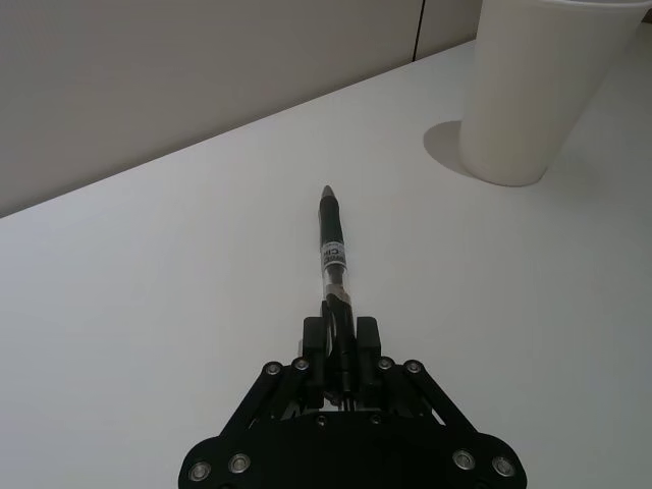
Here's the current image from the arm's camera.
<question>I want to know how far the cup @ (530, 92) is from the camera. Measure in centimeters. Digits only.</question>
<answer>22.8</answer>
<question>Compute the depth of the spot at pixel (207, 273) in camera coordinates. Measure in centimeters. Digits only.</question>
<answer>18.8</answer>
<question>Give me the depth of the spot at pixel (80, 356). Measure in centimeters. Digits only.</question>
<answer>15.5</answer>
